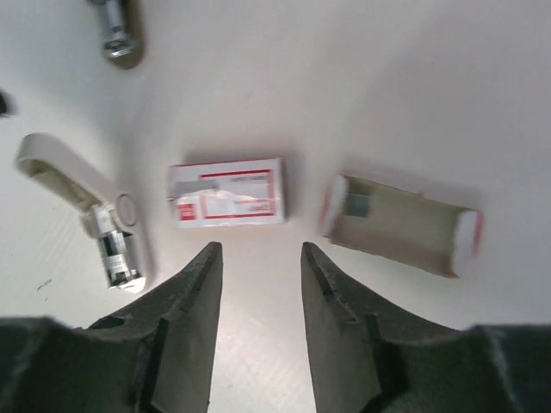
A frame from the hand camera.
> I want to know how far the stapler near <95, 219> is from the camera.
0.222 m
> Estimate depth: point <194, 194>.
0.214 m
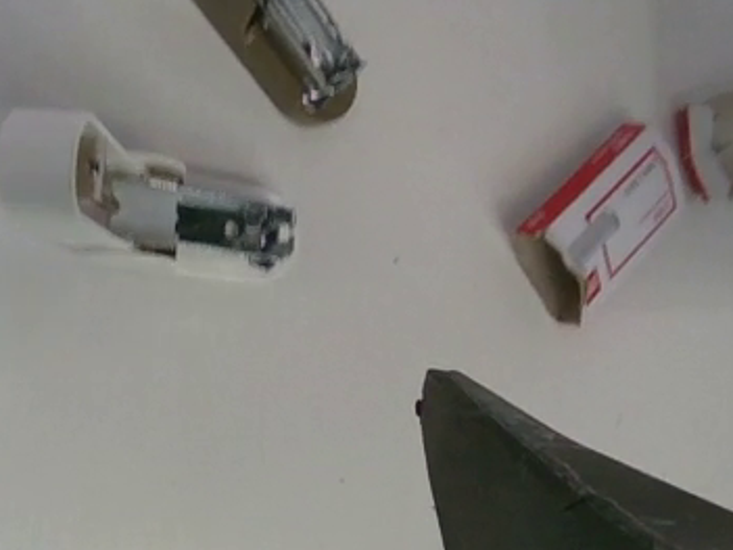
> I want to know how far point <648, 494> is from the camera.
0.100 m
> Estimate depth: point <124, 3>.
0.240 m
